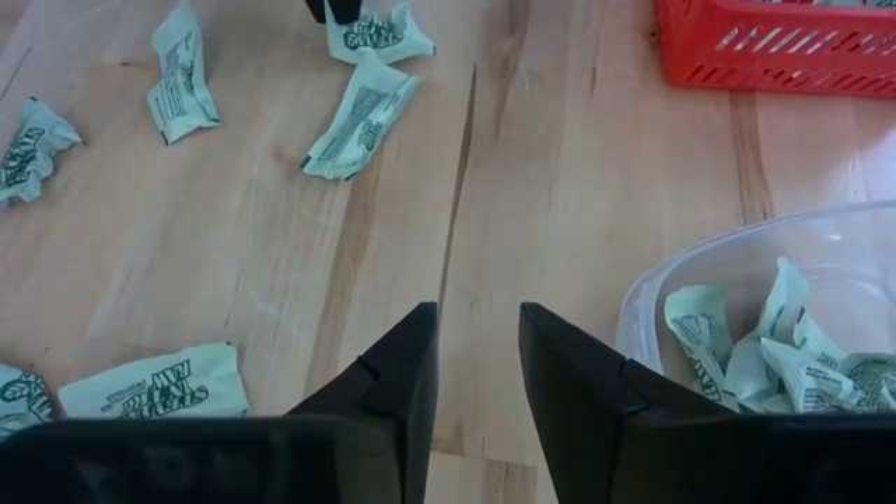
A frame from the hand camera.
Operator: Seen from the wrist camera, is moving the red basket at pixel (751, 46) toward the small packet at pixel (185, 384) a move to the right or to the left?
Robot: Left.
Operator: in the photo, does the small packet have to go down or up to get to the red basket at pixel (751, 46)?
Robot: Up.
